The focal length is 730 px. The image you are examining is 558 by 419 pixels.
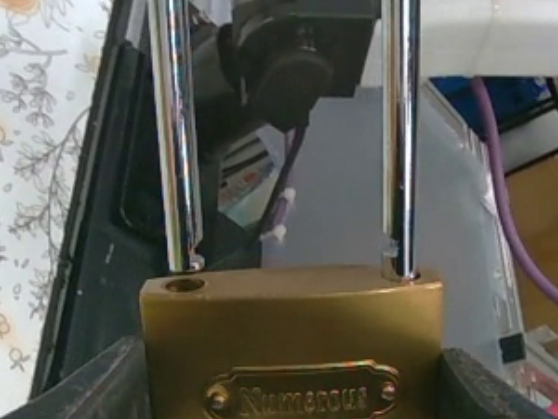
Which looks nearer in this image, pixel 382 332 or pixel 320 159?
pixel 382 332

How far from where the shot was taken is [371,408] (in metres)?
0.136

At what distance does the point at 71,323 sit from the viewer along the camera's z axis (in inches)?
13.54

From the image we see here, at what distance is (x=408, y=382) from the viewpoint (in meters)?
0.136

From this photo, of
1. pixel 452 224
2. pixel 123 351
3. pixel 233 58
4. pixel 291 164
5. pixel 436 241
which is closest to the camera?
pixel 123 351

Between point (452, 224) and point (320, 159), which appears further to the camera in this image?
point (452, 224)

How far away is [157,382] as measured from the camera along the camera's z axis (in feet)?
0.450

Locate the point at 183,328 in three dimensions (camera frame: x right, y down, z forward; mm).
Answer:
(-18, 22, 134)

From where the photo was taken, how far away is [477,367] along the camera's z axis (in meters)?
0.123

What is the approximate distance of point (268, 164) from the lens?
0.525 metres

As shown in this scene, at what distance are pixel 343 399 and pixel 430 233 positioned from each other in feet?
1.962

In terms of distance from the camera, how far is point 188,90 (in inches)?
5.71

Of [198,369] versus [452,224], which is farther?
[452,224]

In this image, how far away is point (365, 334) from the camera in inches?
5.27

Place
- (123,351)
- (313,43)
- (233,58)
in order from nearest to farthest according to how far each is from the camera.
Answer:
1. (123,351)
2. (313,43)
3. (233,58)

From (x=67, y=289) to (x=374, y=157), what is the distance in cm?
39.2

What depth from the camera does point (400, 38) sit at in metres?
0.137

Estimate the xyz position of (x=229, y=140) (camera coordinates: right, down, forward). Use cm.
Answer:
(-2.9, -4.1, 44.6)

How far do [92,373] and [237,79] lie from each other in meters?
0.303

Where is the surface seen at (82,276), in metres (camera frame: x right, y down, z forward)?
(-0.096, 0.033, 0.360)

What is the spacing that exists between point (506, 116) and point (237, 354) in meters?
2.501

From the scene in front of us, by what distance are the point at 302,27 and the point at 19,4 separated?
155mm

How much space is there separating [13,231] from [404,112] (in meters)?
0.250
